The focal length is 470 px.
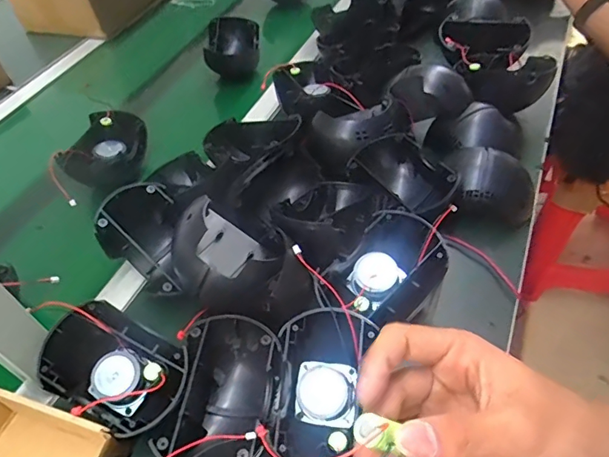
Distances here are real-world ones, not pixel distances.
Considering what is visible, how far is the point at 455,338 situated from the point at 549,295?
125.1cm

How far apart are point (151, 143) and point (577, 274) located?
1.17m

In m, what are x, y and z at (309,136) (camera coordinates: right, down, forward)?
(0.006, -0.120, 0.633)

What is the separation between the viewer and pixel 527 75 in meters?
0.65

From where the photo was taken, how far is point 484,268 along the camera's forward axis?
1.754ft

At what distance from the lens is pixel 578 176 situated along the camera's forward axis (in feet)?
3.41

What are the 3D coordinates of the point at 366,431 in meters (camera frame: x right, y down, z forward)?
(0.027, 0.089, 0.204)

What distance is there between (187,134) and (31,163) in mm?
379

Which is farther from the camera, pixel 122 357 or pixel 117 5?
pixel 117 5

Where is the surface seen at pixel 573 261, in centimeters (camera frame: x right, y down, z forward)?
(81.9, 10.1, 144.6)

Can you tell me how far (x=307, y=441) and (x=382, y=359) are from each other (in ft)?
0.72

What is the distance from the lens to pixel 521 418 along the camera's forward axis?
219 mm

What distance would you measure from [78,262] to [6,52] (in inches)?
27.89

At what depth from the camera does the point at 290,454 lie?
1.221 ft

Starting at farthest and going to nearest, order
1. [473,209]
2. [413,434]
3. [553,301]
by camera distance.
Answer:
[553,301]
[473,209]
[413,434]

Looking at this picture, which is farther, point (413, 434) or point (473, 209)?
point (473, 209)

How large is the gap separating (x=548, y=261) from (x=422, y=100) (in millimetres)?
875

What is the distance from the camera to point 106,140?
0.68 meters

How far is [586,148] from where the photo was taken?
109.6cm

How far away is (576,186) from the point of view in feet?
3.46

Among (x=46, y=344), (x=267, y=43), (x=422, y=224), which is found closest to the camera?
(x=46, y=344)

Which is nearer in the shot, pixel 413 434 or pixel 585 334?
pixel 413 434

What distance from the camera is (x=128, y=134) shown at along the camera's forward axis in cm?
67.5
